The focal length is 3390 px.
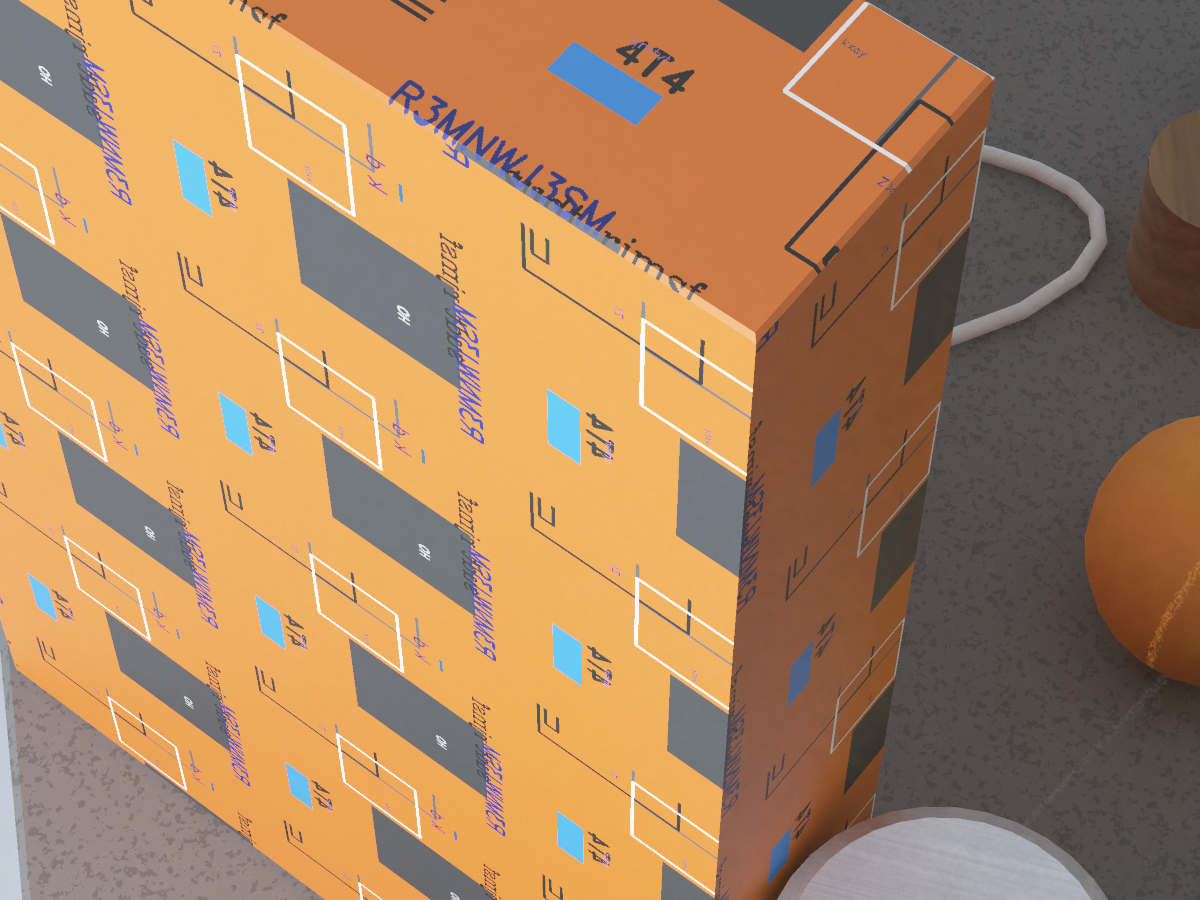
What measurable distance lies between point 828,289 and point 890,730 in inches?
12.78

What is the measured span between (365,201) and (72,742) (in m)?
0.308

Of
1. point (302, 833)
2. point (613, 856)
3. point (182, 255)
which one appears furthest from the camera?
point (302, 833)

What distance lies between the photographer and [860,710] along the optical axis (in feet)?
1.929

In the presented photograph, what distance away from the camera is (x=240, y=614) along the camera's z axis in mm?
630

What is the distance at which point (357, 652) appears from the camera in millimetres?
603

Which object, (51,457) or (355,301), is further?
(51,457)

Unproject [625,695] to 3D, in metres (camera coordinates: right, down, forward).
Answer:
(0.004, 0.039, 0.537)

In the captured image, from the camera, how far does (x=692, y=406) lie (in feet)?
1.475

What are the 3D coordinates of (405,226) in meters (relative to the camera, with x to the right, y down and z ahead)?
(-0.027, -0.031, 0.467)

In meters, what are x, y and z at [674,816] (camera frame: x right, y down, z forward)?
(0.012, 0.061, 0.560)

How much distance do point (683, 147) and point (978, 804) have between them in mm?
330

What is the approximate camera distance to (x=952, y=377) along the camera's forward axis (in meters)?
0.798

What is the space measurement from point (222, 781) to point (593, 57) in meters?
0.304

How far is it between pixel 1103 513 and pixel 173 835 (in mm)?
213

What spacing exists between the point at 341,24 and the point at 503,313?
0.151 feet

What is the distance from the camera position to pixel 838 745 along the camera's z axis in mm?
589

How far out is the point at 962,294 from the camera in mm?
810

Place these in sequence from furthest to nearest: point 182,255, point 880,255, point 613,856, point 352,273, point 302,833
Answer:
point 302,833 > point 613,856 > point 182,255 > point 352,273 > point 880,255

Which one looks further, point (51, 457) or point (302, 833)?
point (302, 833)

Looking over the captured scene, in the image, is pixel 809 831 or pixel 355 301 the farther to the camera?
pixel 809 831

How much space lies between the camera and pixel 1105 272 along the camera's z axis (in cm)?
81.3

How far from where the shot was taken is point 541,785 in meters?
0.591
